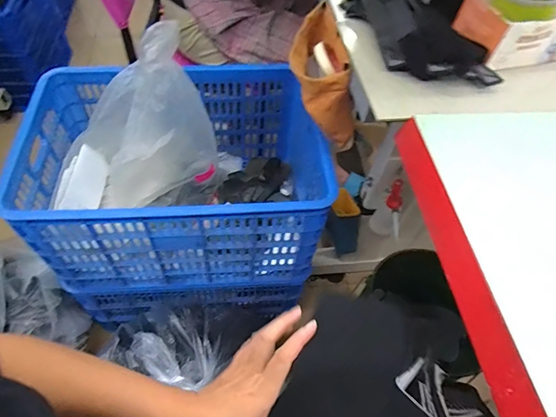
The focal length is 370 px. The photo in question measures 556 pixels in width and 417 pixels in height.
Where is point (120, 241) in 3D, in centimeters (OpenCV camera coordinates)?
(-29.4, 6.1, 67.5)

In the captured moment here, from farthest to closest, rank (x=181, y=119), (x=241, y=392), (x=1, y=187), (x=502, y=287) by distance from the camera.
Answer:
(x=181, y=119) → (x=1, y=187) → (x=502, y=287) → (x=241, y=392)

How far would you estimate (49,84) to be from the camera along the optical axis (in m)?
0.771

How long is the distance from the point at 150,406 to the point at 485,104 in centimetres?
56.1

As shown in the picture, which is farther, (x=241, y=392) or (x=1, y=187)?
(x=1, y=187)

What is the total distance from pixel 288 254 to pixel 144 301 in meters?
0.402

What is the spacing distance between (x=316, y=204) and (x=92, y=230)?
15.42 inches

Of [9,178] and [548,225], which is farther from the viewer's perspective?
[9,178]

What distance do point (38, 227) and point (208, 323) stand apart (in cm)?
40.7

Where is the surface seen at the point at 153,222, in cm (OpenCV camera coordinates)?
(-21.8, 2.5, 63.4)

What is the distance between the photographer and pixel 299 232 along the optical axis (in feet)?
2.347

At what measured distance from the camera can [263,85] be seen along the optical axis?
0.899 meters

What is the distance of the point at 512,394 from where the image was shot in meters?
0.338

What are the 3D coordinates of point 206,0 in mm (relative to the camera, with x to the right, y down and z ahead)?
(-168, -476, 886)

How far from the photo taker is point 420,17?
58.5 centimetres

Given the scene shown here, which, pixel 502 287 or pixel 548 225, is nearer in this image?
pixel 502 287

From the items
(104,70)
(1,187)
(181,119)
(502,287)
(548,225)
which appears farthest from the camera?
(104,70)

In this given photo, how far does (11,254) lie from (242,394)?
911 mm

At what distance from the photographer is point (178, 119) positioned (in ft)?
2.405

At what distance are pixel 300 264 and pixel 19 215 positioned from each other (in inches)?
21.27

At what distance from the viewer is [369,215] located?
90.9 cm

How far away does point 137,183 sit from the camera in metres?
0.816

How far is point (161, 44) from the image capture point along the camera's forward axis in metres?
0.690
